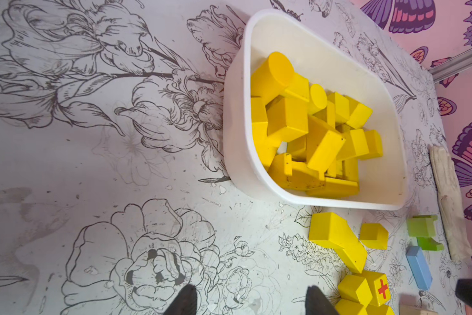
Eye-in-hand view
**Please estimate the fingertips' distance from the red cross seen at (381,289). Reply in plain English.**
Close to 0.245m.

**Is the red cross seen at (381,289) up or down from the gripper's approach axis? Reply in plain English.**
The gripper should go down.

